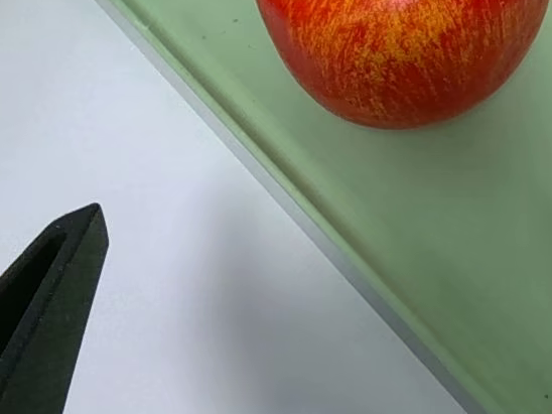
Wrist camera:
The distance between the camera and the spot at pixel [350, 283] comes out to 19.9 cm.
Seen from the camera, the spot at pixel [294, 145] lies at a depth of 21.9 cm.
Along the camera's viewing axis, the spot at pixel [457, 365] is 18.1 cm out.
The distance between the lens and the spot at pixel [444, 215] is 19.9 cm.
The spot at pixel [444, 215] lies at a distance from the spot at pixel [457, 232] of about 0.7 cm.
Relative to the camera, the spot at pixel [522, 311] sits at a depth of 18.2 cm.
From the viewpoint of this photo, the spot at pixel [7, 292] is 10.0 cm away.
The 3D distance between the spot at pixel [457, 365] and the spot at pixel [294, 145] comes to 8.7 cm.
